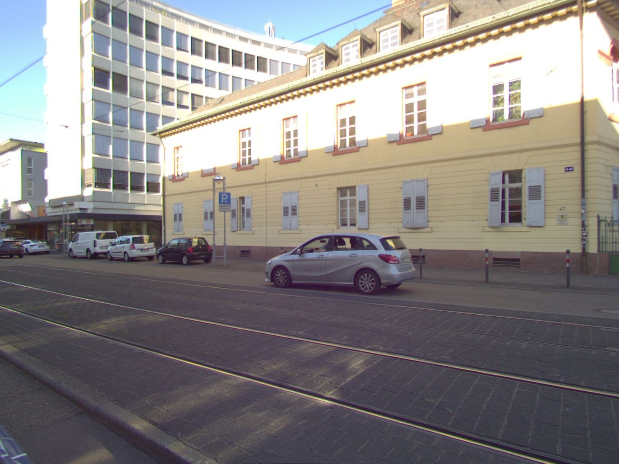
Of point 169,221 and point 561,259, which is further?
point 169,221

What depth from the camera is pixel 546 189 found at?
13.9 meters

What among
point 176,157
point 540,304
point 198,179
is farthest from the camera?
point 176,157

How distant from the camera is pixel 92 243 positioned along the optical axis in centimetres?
2653

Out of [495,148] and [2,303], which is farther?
[495,148]

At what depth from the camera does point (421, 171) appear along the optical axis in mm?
16562

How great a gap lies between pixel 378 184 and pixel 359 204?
1.28m

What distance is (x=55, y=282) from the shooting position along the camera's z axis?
1216 cm

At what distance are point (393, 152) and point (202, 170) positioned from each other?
44.7ft

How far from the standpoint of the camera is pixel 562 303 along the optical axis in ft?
27.3

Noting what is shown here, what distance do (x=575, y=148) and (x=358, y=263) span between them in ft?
30.3

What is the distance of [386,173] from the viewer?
1751 centimetres

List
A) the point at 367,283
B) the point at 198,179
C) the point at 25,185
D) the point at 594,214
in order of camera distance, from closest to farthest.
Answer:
1. the point at 367,283
2. the point at 594,214
3. the point at 198,179
4. the point at 25,185

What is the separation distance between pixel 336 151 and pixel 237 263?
786 cm

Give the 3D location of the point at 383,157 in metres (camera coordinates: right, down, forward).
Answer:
(3.32, -3.28, 17.57)

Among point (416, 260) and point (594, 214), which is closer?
point (416, 260)

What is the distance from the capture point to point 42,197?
165 ft

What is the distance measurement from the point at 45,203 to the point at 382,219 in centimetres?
4272

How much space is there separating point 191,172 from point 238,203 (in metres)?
5.27

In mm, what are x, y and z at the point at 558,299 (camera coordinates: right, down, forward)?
(5504, 1455, 8808)

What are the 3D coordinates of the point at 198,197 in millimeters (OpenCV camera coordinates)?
(-7511, -2310, 25819)

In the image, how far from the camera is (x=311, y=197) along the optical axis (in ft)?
65.8

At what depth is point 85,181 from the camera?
37.5 metres
